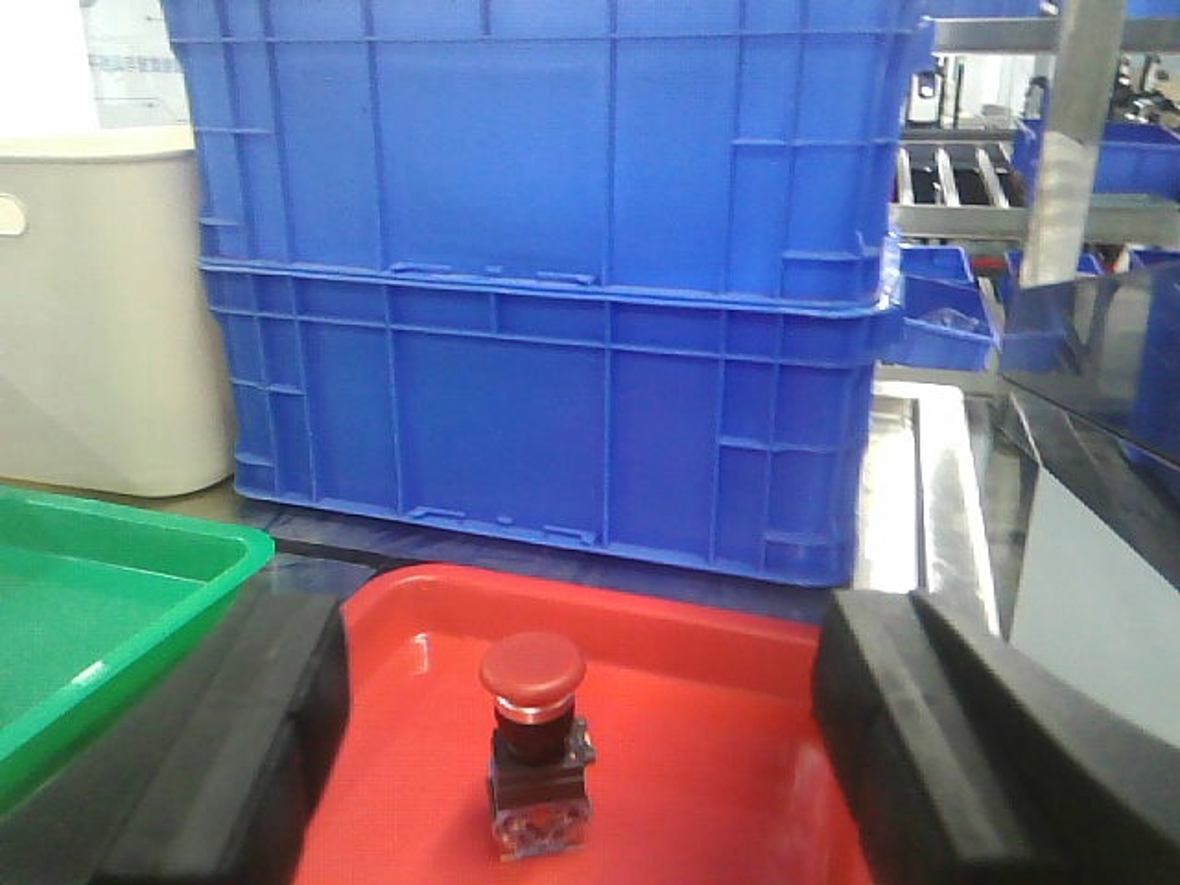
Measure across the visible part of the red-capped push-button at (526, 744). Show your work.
True size ≈ 3.6 cm
Edge pixels: (492, 747), (590, 740)
Size in pixels = √((590 - 492)² + (747 - 740)²) = 98 px
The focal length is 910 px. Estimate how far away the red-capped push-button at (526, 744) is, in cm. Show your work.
Depth = focal length × true size / size in pixels = 910 × 3.6 / 98 = 33.4 cm
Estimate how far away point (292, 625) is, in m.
0.100
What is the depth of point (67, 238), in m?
0.557
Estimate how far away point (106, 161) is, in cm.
53.7
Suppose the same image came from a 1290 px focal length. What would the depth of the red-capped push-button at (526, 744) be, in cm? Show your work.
Depth = focal length × true size / size in pixels = 1290 × 3.6 / 98 = 47.4 cm
